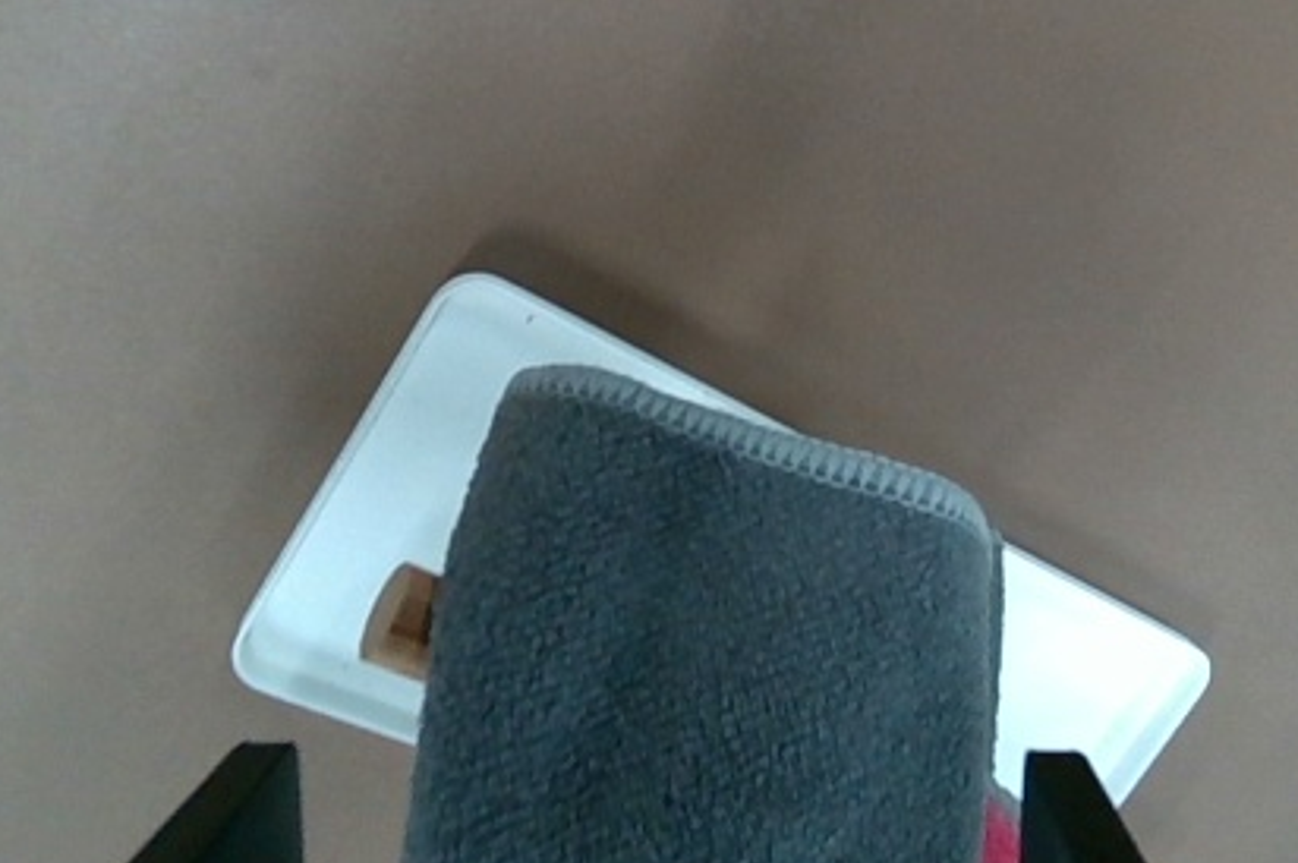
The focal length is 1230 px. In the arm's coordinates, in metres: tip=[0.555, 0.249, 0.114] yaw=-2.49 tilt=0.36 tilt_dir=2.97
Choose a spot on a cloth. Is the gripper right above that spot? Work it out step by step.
Cloth: at (704, 779)
Going straight down, the gripper lands at: (667, 774)
Gap right in the image: about 0.004 m
Gap up in the image: about 0.003 m
Image right, in the arm's axes = (cos(yaw), sin(yaw)) = (cos(-2.49), sin(-2.49)) = (-0.795, -0.606)
Image up, in the arm's axes = (-sin(yaw), cos(yaw)) = (0.606, -0.795)
Move = gap right * image right + gap up * image up = 0.004 * (-0.795, -0.606) + 0.003 * (0.606, -0.795) = (-0.001, -0.005) m
Target = tip + move = (0.555, 0.249) + (-0.001, -0.005) = (0.554, 0.244) m
Length of the move = sqrt((-0.001)^2 + (-0.005)^2) = 0.005 m
Lined up (within 0.02 m)? 0.005 < 0.02, so yes
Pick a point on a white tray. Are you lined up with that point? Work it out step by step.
White tray: at (1101, 678)
Going straight down, the gripper lands at: (667, 774)
Gap right in the image: about 0.140 m
Gap up in the image: about -0.097 m, ignoring height (the point only appears above the landing spot because of the viewpoint)
Image right, in the arm's axes = (cos(yaw), sin(yaw)) = (cos(-2.49), sin(-2.49)) = (-0.795, -0.606)
Image up, in the arm's axes = (-sin(yaw), cos(yaw)) = (0.606, -0.795)
Move = gap right * image right + gap up * image up = 0.140 * (-0.795, -0.606) + (-0.097) * (0.606, -0.795) = (-0.170, -0.008) m
Target = tip + move = (0.555, 0.249) + (-0.170, -0.008) = (0.385, 0.241) m
Length of the move = sqrt((-0.170)^2 + (-0.008)^2) = 0.170 m
Lined up (within 0.02 m)? 0.170 >= 0.02, so no
